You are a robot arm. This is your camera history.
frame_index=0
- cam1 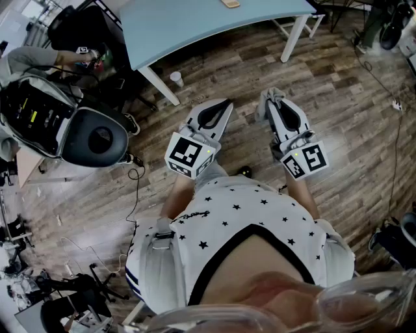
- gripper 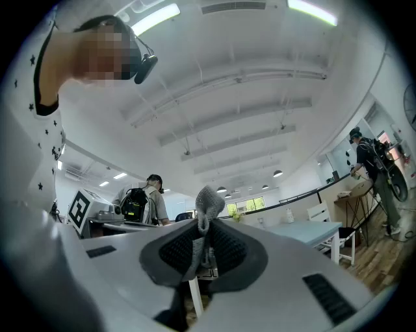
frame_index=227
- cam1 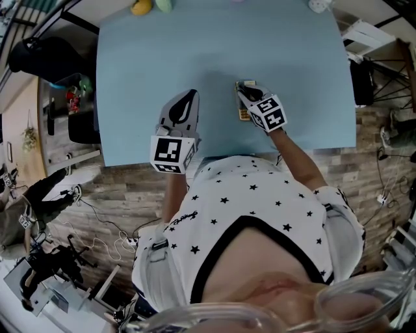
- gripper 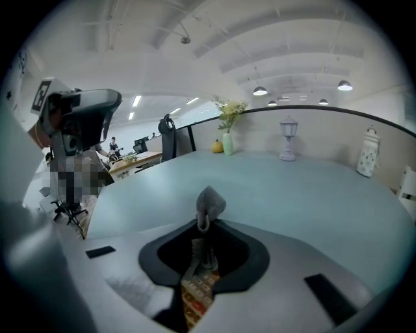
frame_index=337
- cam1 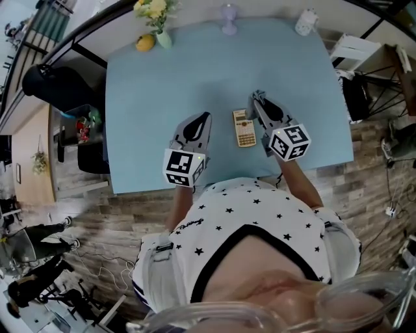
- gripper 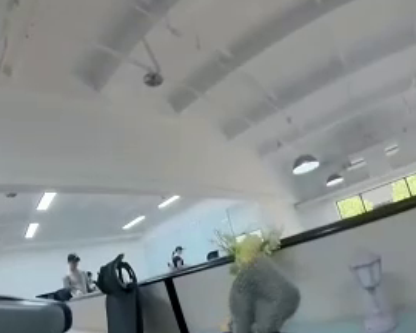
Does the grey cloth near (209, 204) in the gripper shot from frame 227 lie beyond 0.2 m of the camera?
no
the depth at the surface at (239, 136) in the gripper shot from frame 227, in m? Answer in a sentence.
The distance from the camera to the surface at (239, 136) in the gripper shot from frame 227 is 0.61 m.
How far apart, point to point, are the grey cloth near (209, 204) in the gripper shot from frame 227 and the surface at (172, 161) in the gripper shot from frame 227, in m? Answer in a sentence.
Between the grey cloth near (209, 204) in the gripper shot from frame 227 and the surface at (172, 161) in the gripper shot from frame 227, the distance is 0.61 m.
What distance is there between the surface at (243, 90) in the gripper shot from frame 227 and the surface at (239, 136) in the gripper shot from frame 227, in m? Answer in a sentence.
Between the surface at (243, 90) in the gripper shot from frame 227 and the surface at (239, 136) in the gripper shot from frame 227, the distance is 5.22 m.
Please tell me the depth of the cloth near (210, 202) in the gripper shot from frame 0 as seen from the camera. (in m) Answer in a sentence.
The z-distance from the camera to the cloth near (210, 202) in the gripper shot from frame 0 is 0.10 m.
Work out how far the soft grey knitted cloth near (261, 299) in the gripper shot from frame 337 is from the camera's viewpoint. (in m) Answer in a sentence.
The estimated depth of the soft grey knitted cloth near (261, 299) in the gripper shot from frame 337 from the camera is 0.09 m.
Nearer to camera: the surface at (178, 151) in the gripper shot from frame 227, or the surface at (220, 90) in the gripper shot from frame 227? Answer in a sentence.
The nearer to the camera, of the surface at (178, 151) in the gripper shot from frame 227 and the surface at (220, 90) in the gripper shot from frame 227, is the surface at (178, 151) in the gripper shot from frame 227.
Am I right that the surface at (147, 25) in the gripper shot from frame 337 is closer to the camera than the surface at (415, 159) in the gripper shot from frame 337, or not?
yes
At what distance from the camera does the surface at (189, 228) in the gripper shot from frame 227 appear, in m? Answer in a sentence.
The depth of the surface at (189, 228) in the gripper shot from frame 227 is 0.08 m.
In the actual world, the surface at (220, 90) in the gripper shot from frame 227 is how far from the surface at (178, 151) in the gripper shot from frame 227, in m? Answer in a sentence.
The direct distance between the surface at (220, 90) in the gripper shot from frame 227 and the surface at (178, 151) in the gripper shot from frame 227 works out to 3.72 m.
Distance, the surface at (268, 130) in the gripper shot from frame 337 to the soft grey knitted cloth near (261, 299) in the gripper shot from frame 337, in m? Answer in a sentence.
The real-world distance between the surface at (268, 130) in the gripper shot from frame 337 and the soft grey knitted cloth near (261, 299) in the gripper shot from frame 337 is approximately 5.00 m.
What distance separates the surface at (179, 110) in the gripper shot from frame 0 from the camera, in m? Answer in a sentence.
The surface at (179, 110) in the gripper shot from frame 0 is at a depth of 2.28 m.
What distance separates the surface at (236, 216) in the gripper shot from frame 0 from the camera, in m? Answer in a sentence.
Seen from the camera, the surface at (236, 216) in the gripper shot from frame 0 lies at a depth of 1.15 m.
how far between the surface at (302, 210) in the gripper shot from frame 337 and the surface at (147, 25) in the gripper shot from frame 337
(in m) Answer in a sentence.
The distance of the surface at (302, 210) in the gripper shot from frame 337 from the surface at (147, 25) in the gripper shot from frame 337 is about 5.05 m.
